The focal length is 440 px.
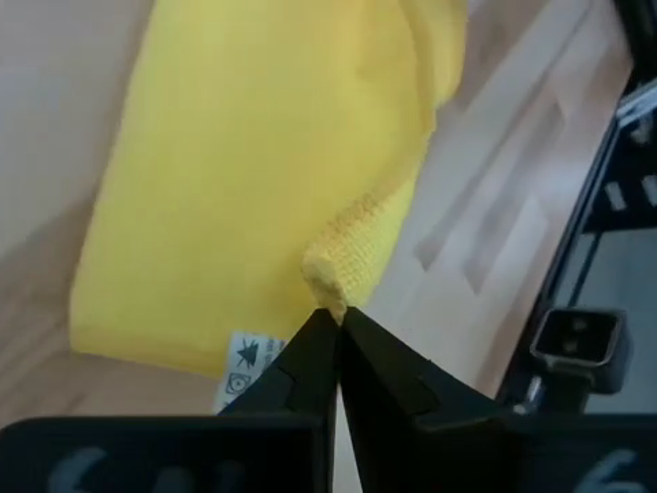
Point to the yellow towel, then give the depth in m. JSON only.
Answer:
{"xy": [337, 267], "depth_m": 0.110}

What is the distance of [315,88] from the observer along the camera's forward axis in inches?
7.63

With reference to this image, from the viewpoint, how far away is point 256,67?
0.180 meters

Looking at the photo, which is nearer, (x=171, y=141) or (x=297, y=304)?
(x=171, y=141)

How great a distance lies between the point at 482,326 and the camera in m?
0.282

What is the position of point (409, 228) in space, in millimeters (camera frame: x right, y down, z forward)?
(43, -10, 244)

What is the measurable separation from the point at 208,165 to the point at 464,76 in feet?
0.667

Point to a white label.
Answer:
(249,355)

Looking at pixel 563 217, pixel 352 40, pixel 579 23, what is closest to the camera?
pixel 352 40

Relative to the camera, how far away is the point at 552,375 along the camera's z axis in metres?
0.286

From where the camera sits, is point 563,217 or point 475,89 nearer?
point 475,89

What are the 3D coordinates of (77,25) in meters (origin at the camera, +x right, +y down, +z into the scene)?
(-0.083, -0.073, 0.140)

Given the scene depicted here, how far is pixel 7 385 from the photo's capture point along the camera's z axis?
117mm

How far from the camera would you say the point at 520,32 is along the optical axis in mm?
357

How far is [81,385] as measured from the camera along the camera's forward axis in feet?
0.428

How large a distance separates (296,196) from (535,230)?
22.9 centimetres

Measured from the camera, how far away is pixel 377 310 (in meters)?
0.222

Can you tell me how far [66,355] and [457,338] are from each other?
0.206 meters

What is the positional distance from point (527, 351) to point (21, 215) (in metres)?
0.294
